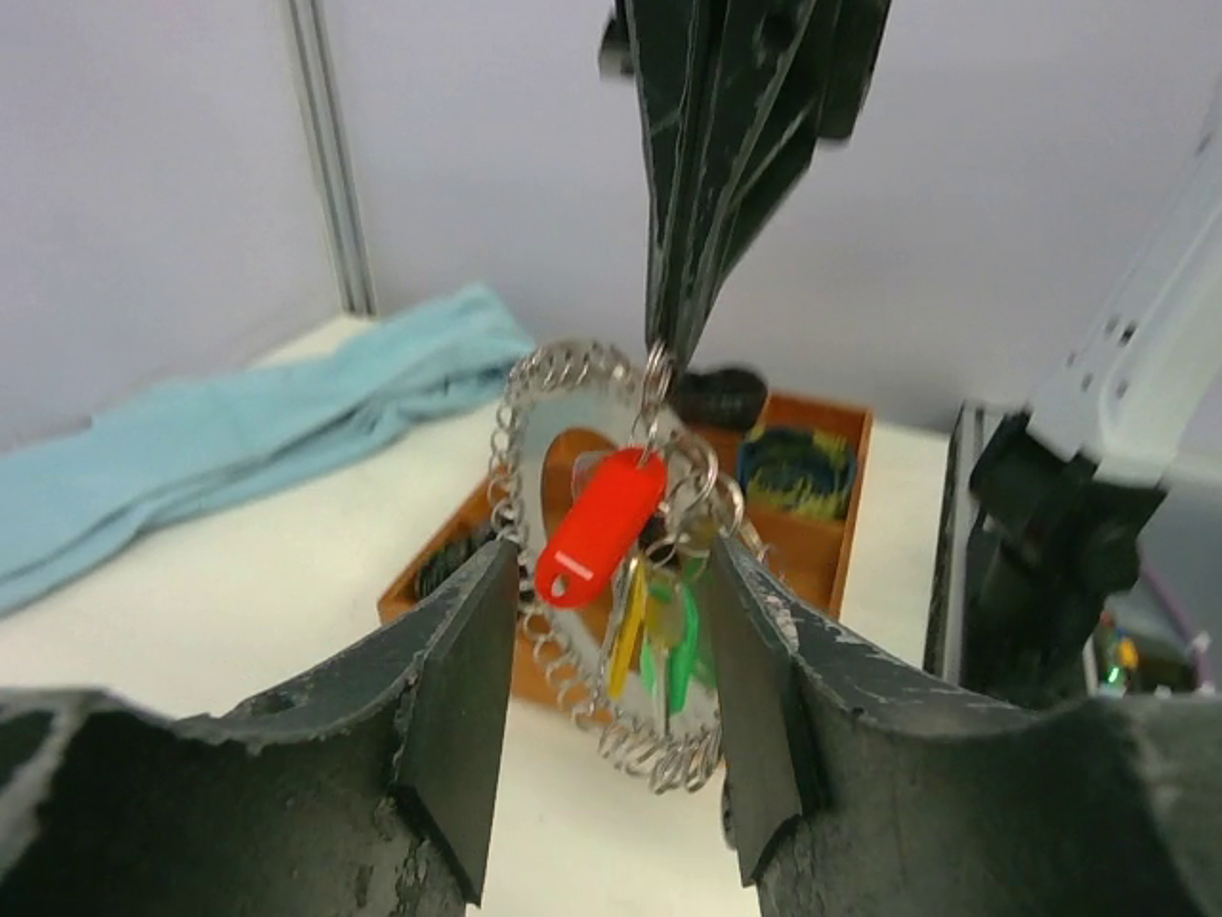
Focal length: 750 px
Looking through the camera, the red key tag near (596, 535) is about 19.5 cm away.
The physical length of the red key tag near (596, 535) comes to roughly 4.7 cm.
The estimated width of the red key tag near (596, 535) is 1.9 cm.
